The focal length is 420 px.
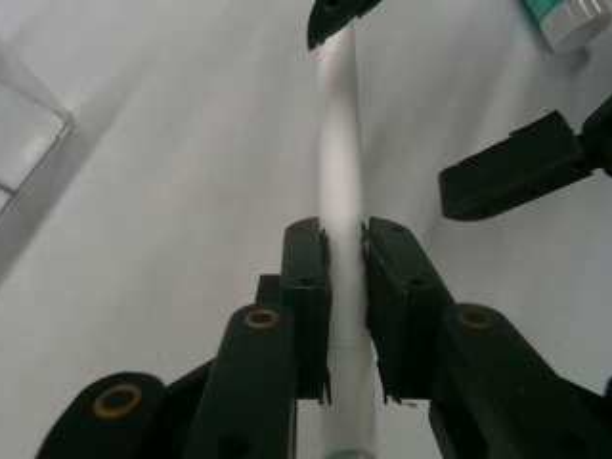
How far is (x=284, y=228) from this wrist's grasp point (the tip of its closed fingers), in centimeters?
6.5

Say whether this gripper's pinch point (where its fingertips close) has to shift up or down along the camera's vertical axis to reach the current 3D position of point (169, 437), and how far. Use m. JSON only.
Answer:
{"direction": "down", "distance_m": 0.024}

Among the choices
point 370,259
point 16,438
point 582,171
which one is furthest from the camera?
point 16,438

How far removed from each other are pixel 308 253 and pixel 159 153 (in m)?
0.121

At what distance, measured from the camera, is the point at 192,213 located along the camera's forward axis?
0.174 m

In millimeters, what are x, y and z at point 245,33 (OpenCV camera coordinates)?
(-29, -95, 199)

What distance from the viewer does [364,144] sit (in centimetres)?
18.6

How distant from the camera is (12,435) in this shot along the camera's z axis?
0.149m

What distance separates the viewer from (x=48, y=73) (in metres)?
0.189

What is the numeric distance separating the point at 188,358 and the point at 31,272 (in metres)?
0.073

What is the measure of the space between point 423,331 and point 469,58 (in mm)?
174

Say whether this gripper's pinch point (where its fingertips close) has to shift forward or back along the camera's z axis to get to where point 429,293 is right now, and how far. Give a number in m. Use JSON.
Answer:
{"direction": "back", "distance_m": 0.040}

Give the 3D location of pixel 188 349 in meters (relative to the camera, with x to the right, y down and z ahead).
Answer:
(-0.046, 0.046, 0.160)

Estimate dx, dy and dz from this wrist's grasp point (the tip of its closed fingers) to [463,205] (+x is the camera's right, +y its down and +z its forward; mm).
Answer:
(39, -14, 14)

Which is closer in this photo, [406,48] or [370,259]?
[370,259]

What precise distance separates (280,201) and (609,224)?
14.4 centimetres

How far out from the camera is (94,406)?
0.056m

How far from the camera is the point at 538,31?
0.682ft

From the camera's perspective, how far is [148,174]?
0.178 meters

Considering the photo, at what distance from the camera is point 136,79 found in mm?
190

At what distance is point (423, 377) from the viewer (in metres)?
0.076

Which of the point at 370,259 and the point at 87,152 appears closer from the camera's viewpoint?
the point at 370,259

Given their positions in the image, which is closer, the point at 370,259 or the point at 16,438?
the point at 370,259

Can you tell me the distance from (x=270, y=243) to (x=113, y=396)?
0.382 ft

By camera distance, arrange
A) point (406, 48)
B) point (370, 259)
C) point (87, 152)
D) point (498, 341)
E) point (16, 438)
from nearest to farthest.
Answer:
point (498, 341) < point (370, 259) < point (16, 438) < point (87, 152) < point (406, 48)

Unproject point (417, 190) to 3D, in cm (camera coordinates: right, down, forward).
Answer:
(4.9, -1.7, 18.2)

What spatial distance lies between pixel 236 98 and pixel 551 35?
0.153 meters
